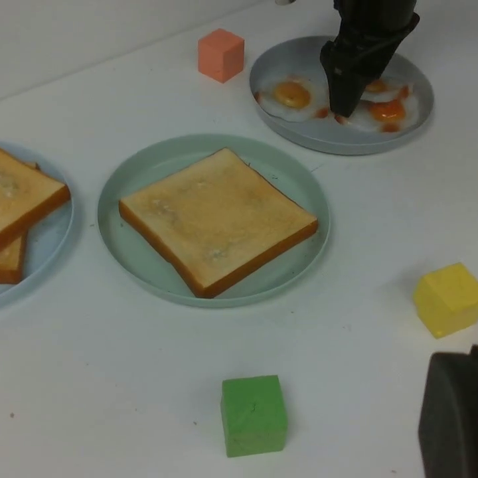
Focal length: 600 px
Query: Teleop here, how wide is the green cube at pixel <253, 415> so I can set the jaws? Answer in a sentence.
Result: The physical width of the green cube at pixel <253, 415> comes out to 3.7 cm.
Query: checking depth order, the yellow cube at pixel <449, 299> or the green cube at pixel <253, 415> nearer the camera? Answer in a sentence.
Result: Between the yellow cube at pixel <449, 299> and the green cube at pixel <253, 415>, the one closer to the camera is the green cube.
